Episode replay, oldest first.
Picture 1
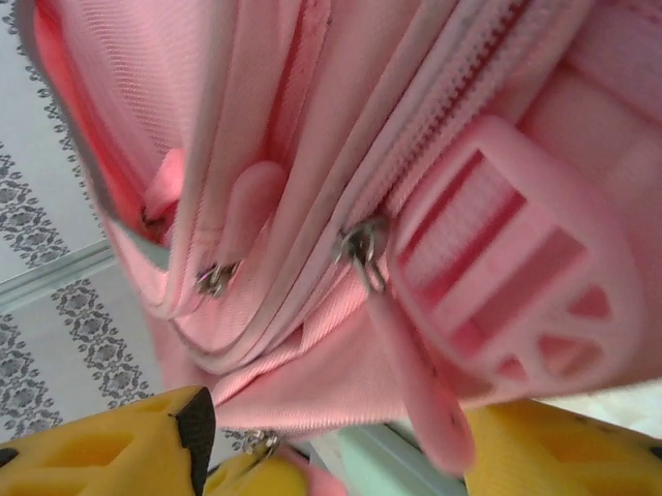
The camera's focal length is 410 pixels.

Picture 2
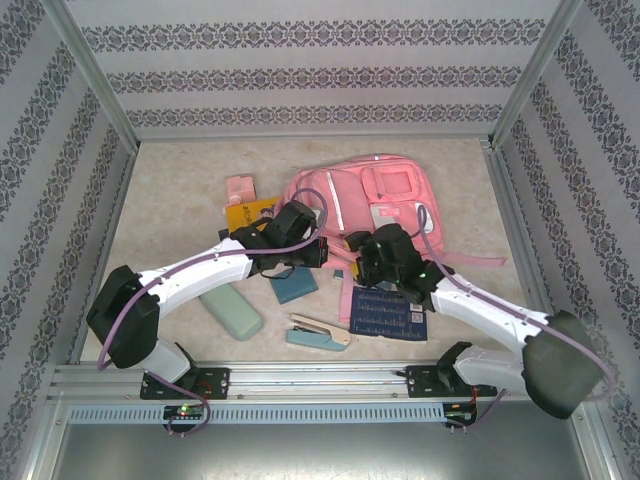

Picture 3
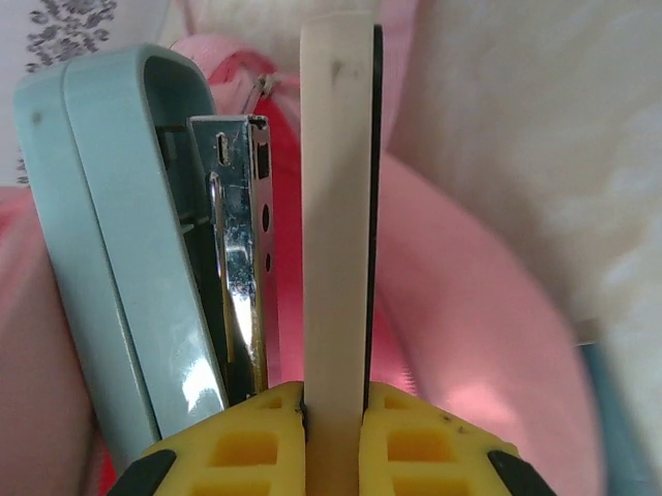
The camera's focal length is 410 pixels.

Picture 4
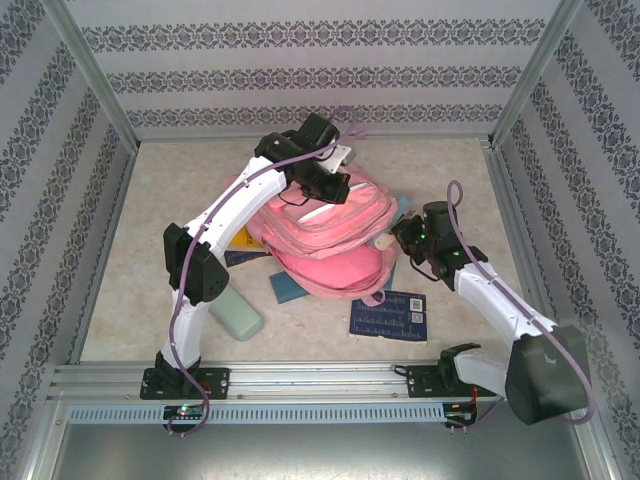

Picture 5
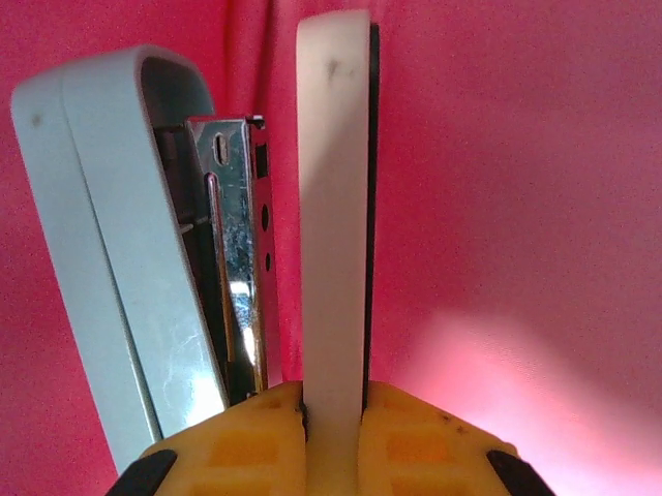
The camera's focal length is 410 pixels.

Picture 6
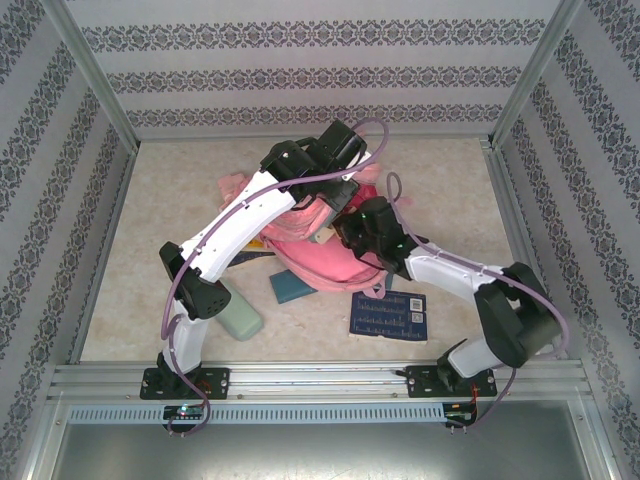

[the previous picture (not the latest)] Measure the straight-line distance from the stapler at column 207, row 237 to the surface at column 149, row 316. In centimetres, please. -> 2.1
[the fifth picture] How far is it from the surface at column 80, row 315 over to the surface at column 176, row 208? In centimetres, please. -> 3.3
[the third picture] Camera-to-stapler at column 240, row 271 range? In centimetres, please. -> 9.8
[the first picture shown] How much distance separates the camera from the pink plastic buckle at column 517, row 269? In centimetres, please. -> 6.3
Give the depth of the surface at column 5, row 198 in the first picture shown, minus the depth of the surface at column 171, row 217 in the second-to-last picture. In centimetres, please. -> 52.1
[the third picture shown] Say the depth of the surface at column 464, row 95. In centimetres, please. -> 19.3
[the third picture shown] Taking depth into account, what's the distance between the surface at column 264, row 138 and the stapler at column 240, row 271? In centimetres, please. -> 3.2
